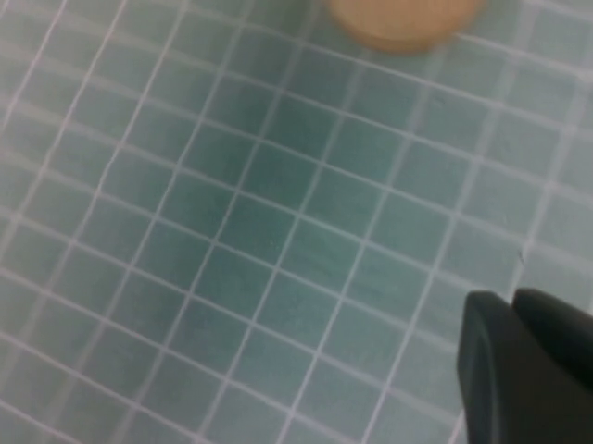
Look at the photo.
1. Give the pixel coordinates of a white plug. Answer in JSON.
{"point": null}
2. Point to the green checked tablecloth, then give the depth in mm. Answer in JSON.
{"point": [233, 213], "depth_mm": 404}
